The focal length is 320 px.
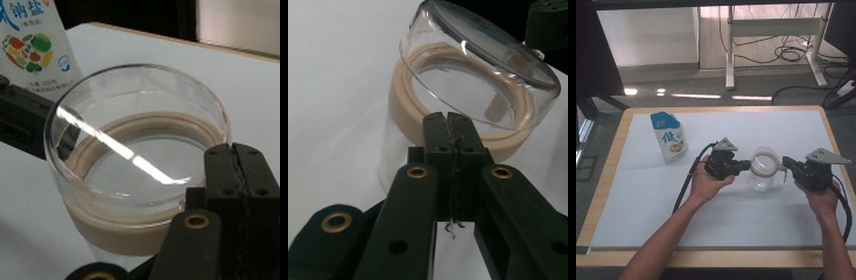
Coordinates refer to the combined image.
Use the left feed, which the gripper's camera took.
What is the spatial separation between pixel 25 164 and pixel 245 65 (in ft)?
0.95

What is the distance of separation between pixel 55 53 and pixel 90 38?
211 mm

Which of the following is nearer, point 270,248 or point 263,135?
point 270,248

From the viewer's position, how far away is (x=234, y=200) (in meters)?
0.07

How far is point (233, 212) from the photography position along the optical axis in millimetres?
75

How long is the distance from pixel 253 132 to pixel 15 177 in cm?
22.5

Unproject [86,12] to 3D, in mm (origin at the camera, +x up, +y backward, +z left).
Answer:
(578, -1524, 232)

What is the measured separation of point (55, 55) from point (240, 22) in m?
1.60

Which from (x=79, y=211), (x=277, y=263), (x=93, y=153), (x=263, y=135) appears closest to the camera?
(x=277, y=263)

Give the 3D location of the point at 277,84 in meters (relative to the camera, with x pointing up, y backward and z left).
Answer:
(0.067, -0.358, -0.165)

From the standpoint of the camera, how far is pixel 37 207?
0.901 ft

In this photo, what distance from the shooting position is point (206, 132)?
5.65 inches

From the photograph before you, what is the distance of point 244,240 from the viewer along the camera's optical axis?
0.249 ft

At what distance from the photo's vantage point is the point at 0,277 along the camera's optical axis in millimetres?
230

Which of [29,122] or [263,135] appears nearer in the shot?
[29,122]

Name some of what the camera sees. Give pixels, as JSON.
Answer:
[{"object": "jar", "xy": [137, 174]}]

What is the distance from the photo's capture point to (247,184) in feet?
0.26

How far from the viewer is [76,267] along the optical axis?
22.3cm
